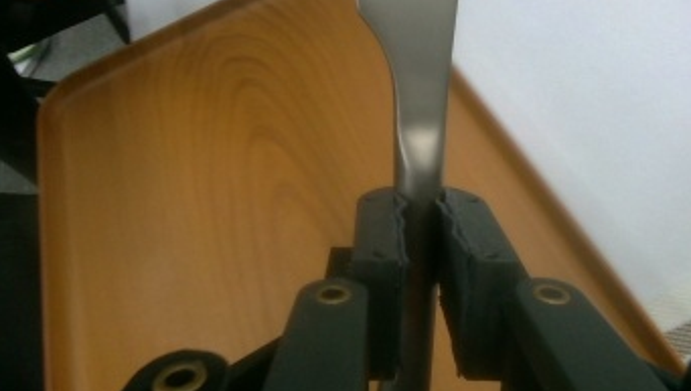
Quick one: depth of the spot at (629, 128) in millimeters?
227
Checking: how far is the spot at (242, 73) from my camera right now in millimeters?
312
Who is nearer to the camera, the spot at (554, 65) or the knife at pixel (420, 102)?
knife at pixel (420, 102)
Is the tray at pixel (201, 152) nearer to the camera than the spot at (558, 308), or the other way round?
spot at (558, 308)
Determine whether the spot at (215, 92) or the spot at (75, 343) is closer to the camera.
spot at (75, 343)
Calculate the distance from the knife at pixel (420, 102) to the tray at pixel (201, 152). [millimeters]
235
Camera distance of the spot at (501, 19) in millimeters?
283
